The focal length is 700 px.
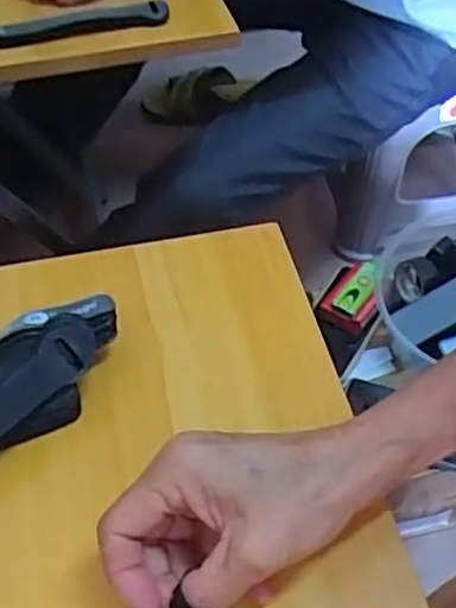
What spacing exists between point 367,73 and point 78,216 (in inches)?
22.56

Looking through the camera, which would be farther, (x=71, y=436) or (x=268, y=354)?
(x=268, y=354)

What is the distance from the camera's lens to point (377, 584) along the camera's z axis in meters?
0.31

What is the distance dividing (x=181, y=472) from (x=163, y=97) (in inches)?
46.43

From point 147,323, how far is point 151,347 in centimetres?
1.7

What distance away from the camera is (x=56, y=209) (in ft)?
3.86

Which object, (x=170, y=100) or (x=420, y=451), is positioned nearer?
(x=420, y=451)

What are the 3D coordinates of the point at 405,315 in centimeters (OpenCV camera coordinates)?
(19.3, 1.3, 75.7)

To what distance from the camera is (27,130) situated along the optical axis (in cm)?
109.6

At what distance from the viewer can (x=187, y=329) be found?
1.380 feet

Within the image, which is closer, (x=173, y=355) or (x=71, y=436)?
(x=71, y=436)

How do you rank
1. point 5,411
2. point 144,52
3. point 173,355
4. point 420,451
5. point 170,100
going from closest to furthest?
1. point 420,451
2. point 5,411
3. point 173,355
4. point 144,52
5. point 170,100

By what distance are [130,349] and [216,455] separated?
137mm

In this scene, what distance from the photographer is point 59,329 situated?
36.7 cm

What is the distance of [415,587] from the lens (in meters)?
0.31

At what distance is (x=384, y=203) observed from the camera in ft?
3.52

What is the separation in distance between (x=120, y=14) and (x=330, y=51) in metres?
0.32

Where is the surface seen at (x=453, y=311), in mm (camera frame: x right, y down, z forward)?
(241, 9, 742)

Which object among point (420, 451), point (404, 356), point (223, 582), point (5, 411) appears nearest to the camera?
point (223, 582)

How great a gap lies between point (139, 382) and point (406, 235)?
817 millimetres

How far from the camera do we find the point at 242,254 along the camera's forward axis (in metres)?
0.46

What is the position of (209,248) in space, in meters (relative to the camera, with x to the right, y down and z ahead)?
(-0.011, -0.035, 0.461)

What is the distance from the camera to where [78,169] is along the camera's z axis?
46.15 inches
